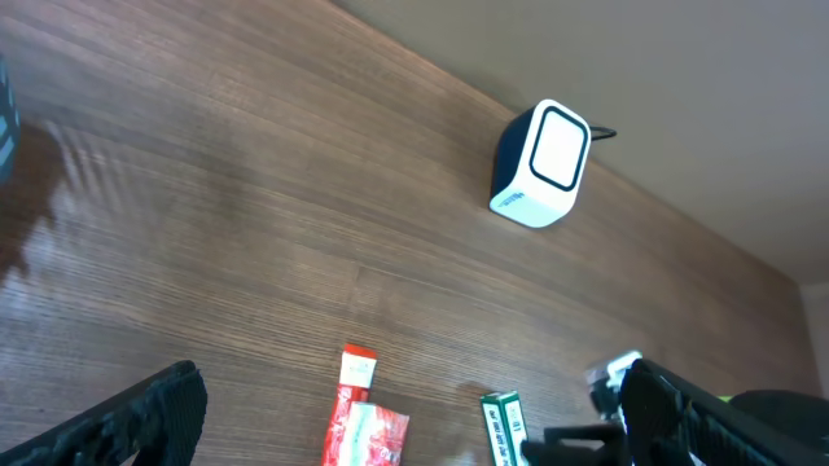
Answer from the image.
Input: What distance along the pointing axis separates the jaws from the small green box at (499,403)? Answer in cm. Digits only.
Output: 21.9
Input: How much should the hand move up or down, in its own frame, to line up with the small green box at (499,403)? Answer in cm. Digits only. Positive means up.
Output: -25.0
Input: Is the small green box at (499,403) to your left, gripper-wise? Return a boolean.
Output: false
